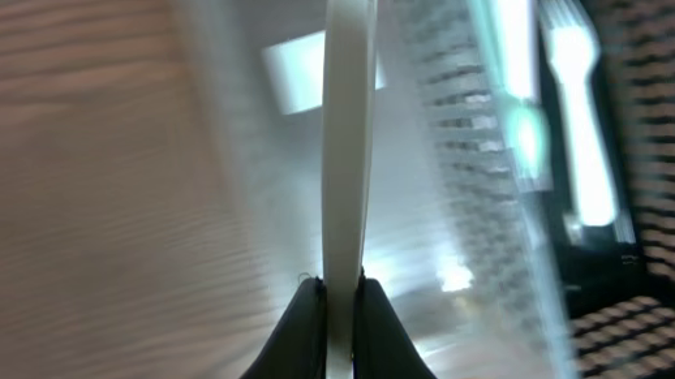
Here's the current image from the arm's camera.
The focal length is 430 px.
Q: Tell me the width of the utensil handle at x=589, y=172 in the real world.
A: 25 millimeters.
Q: What's the end-to-end length of the utensil handle at x=589, y=172?
A: 102 millimeters.
